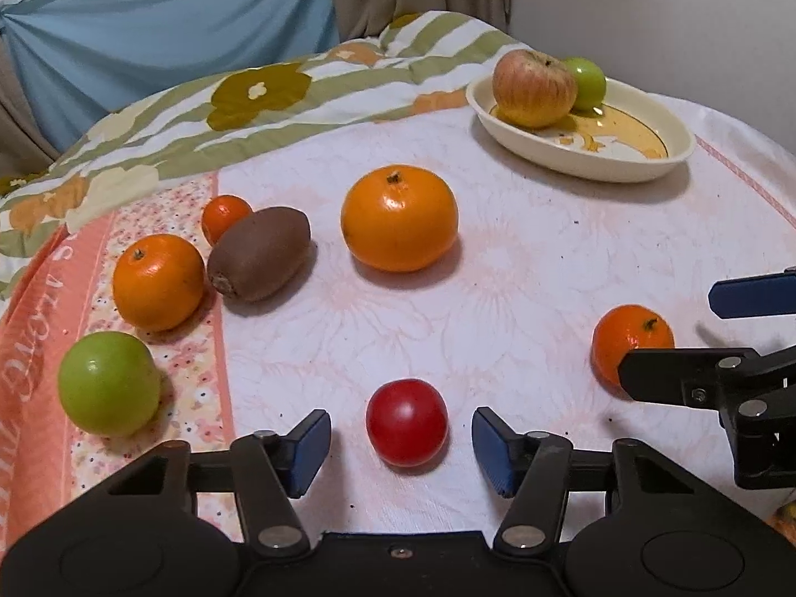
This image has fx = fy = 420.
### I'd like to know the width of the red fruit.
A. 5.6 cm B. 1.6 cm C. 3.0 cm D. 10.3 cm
C

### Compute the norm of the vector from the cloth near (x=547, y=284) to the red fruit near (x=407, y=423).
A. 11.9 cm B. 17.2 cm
A

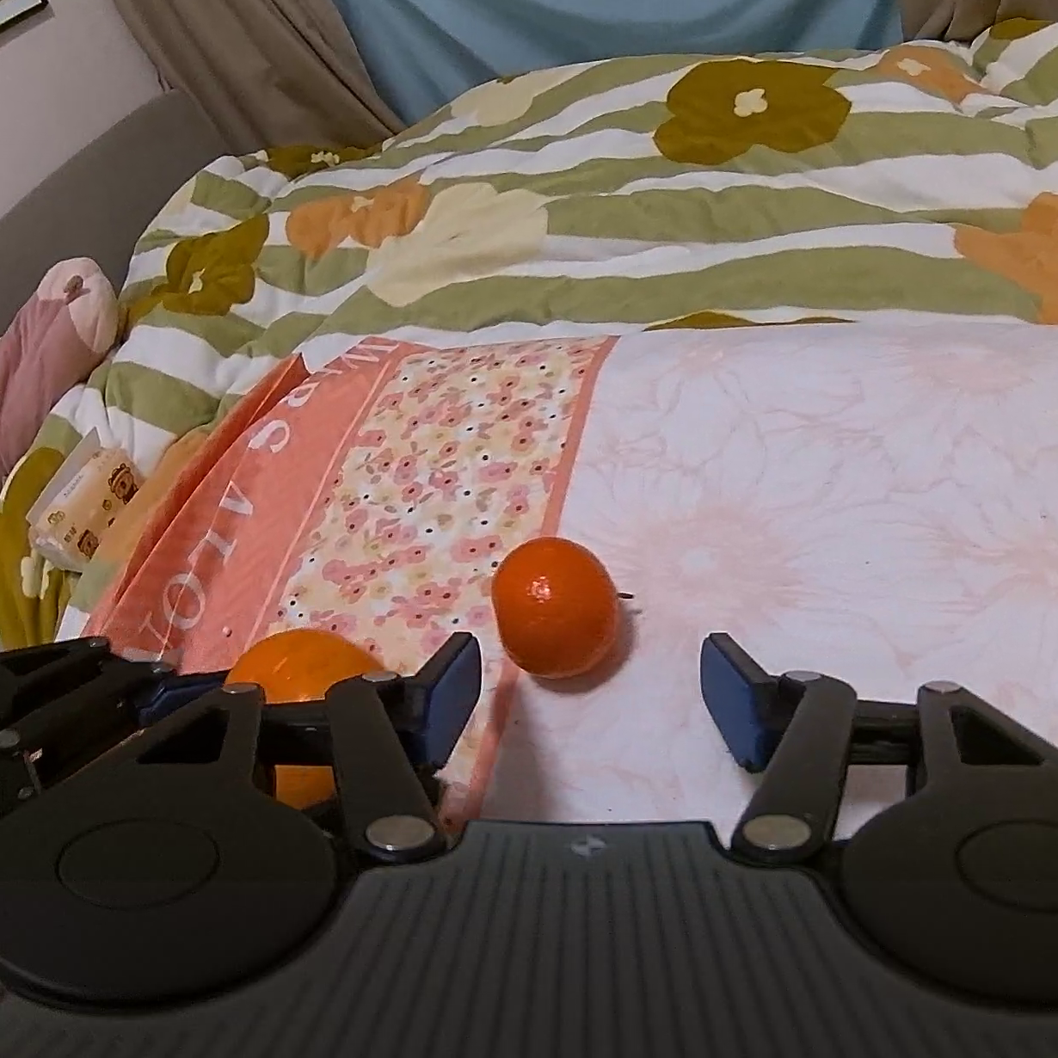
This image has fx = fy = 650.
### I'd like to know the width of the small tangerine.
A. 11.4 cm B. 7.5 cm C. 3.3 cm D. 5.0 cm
C

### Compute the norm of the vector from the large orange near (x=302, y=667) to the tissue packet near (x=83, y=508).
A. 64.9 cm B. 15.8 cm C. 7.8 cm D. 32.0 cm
A

